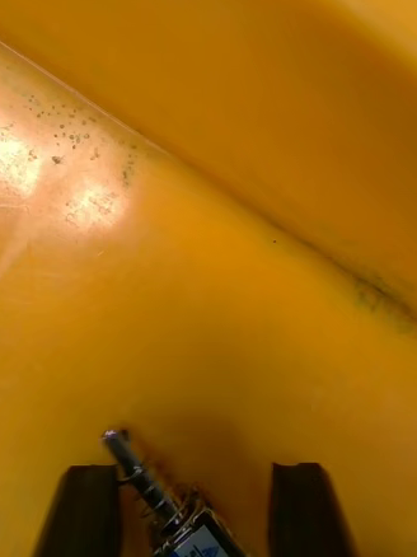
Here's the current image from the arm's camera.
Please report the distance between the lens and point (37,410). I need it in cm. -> 10.6 centimeters.
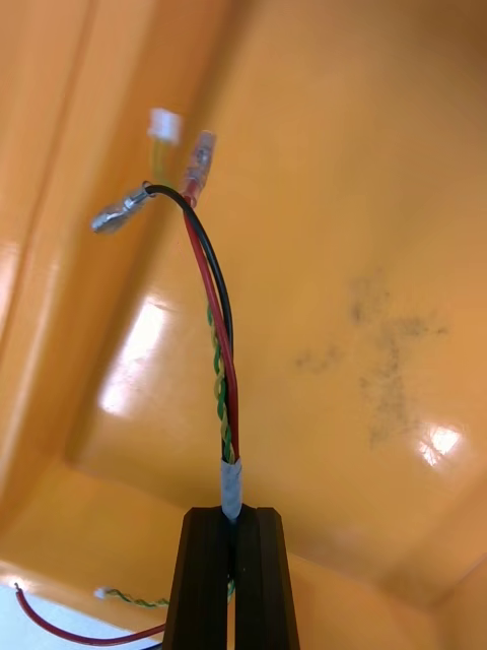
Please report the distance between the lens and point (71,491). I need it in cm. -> 23.2 centimeters.
